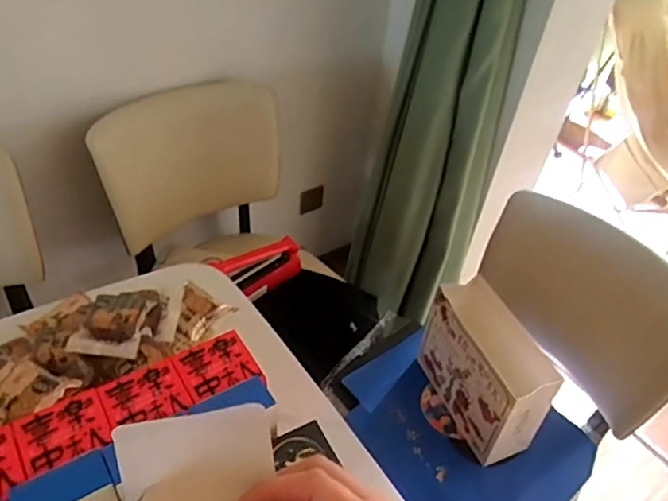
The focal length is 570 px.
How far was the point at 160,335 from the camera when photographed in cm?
84.8

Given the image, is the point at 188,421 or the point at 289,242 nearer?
the point at 188,421

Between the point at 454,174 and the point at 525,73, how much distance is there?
0.290 m

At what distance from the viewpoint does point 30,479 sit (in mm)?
558

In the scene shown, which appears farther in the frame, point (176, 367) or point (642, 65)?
point (642, 65)

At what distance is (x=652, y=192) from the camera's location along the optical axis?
2028 millimetres

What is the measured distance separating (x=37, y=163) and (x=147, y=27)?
19.03 inches

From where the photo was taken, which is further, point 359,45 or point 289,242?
point 359,45

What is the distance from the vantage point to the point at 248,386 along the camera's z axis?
2.125ft

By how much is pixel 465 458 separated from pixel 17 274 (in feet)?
3.129

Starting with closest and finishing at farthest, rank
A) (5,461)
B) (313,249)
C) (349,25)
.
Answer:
(5,461), (349,25), (313,249)

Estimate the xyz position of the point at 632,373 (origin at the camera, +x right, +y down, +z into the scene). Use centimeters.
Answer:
(54.0, 22.2, 103.2)

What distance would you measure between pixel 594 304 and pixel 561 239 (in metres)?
0.136

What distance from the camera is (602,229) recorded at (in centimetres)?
103.6

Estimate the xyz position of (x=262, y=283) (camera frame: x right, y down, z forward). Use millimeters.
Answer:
(-165, 76, 1322)

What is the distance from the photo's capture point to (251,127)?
53.40 inches

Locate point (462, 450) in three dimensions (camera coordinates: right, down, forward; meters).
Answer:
(0.239, 0.373, 1.064)

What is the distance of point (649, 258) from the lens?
3.247 feet

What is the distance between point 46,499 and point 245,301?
445 millimetres

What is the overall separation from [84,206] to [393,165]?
80.6 centimetres

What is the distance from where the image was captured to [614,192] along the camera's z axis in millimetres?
2161

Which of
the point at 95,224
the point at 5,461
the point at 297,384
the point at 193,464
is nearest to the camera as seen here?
the point at 193,464

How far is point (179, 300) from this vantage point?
0.874 metres
